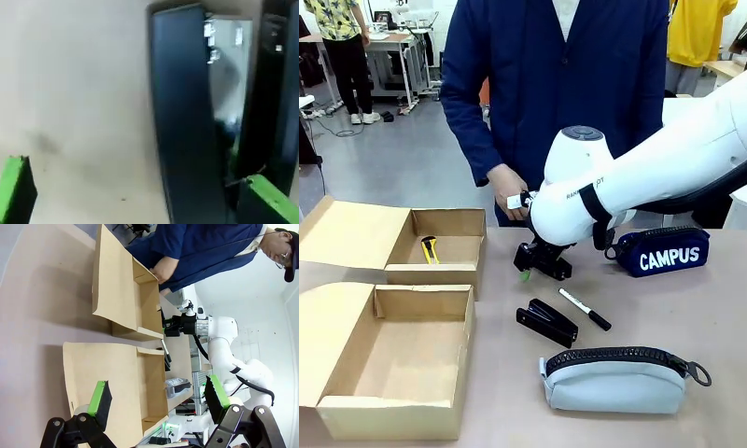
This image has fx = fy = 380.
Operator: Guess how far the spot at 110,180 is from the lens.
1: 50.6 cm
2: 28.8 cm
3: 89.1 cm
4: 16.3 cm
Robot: 4: 16.3 cm
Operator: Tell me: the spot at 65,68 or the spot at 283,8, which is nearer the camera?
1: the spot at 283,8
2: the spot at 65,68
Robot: 1: the spot at 283,8
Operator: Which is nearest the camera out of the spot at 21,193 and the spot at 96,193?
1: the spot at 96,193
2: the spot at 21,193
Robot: 2: the spot at 21,193
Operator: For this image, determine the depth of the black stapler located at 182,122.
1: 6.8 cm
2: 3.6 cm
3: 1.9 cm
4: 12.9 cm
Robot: 4: 12.9 cm
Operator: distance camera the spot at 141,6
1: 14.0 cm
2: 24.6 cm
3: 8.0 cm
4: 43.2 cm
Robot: 1: 14.0 cm
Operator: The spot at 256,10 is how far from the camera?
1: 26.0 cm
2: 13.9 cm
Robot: 2: 13.9 cm
